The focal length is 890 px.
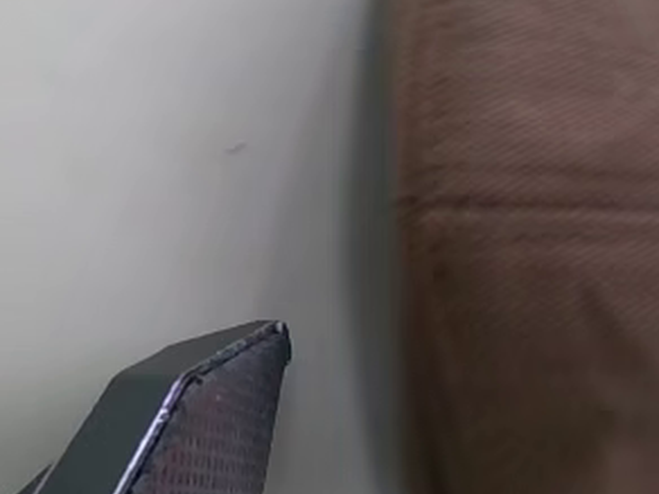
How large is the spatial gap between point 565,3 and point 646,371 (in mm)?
48

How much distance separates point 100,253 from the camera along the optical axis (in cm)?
10.2

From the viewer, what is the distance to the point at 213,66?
115 mm

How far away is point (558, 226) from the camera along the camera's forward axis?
0.100 metres

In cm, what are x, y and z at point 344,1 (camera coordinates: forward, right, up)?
(13.0, 0.2, 3.5)

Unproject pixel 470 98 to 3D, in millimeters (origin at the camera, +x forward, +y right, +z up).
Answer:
(102, 16, 17)

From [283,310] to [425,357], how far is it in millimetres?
22

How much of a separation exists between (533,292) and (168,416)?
0.045 metres

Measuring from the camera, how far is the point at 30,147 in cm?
10.1

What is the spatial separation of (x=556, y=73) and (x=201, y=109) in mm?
44

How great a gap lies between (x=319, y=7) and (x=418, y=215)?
4.3 centimetres

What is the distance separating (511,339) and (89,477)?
48 millimetres

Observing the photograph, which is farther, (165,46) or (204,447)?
(165,46)

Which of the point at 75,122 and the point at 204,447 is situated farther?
the point at 75,122

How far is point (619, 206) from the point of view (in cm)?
10.4

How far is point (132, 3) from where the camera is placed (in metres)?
0.112

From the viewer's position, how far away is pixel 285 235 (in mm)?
115

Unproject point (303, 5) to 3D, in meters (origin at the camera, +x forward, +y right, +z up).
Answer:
(0.125, -0.003, 0.033)

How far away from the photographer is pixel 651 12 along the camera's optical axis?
12.2cm

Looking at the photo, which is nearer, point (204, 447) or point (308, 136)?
point (204, 447)

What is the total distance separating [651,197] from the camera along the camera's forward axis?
0.106 metres
